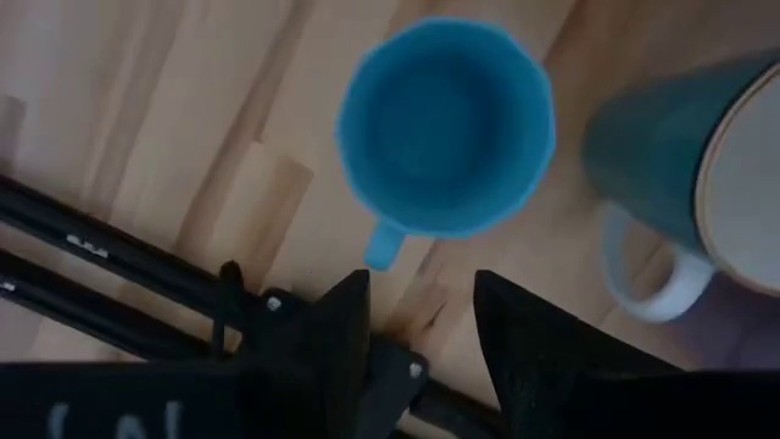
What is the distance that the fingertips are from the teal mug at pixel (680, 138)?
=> Estimated at 12.3 cm.
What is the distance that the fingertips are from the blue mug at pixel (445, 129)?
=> Estimated at 15.8 cm.
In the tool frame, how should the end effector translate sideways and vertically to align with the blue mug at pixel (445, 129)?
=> It's 2.2 cm right and 2.6 cm up in the gripper's frame.
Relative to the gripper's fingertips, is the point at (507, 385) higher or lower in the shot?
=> In the shot, the point at (507, 385) appears lower than the gripper's fingertips.
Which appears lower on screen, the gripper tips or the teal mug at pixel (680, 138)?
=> In the shot, the gripper tips appear lower than the teal mug at pixel (680, 138).
